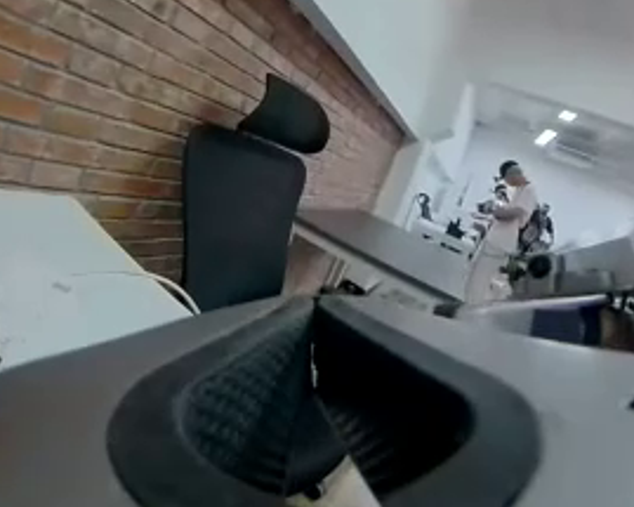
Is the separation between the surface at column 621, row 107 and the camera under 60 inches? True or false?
false
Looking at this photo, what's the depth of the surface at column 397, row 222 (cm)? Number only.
298.5
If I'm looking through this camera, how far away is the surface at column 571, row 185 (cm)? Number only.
455.4
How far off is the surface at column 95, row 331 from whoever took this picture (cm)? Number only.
41.1
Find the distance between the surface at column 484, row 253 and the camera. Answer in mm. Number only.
3039
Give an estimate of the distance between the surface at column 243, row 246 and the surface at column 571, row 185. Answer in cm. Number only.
532.7
